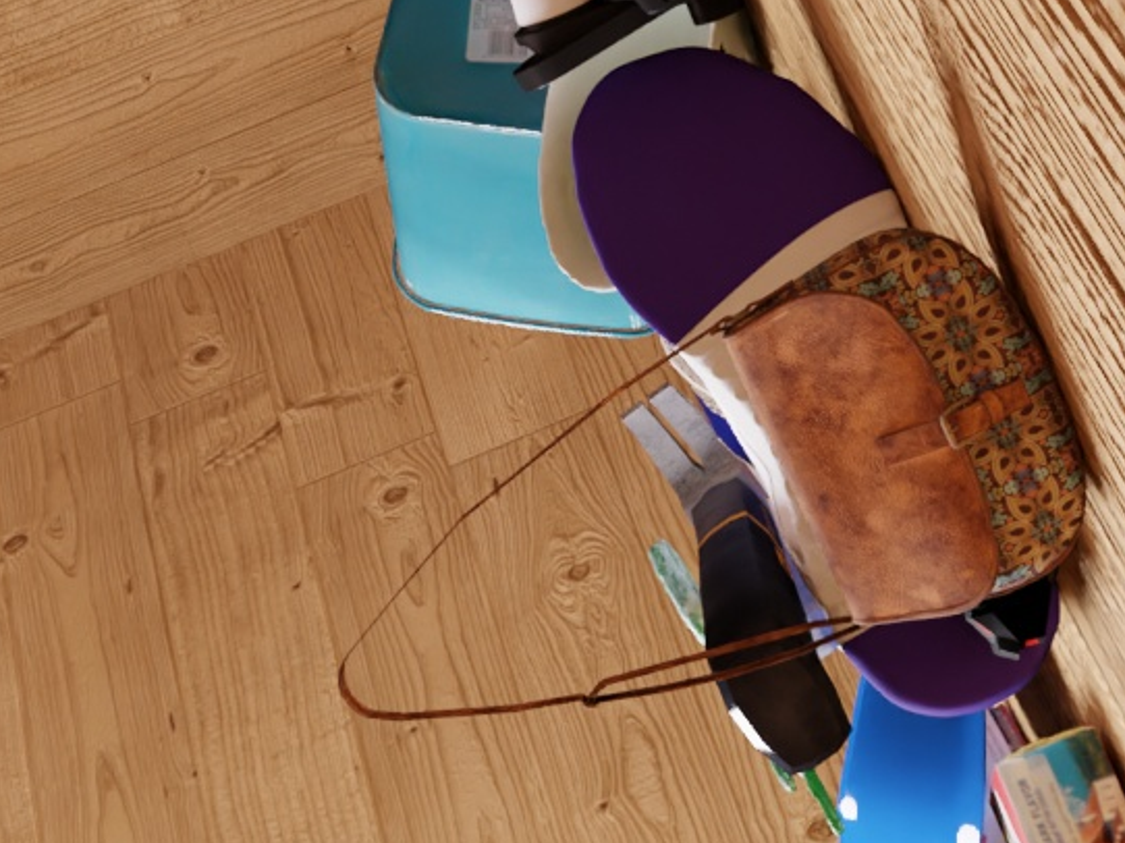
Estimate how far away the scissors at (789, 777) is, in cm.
67.4
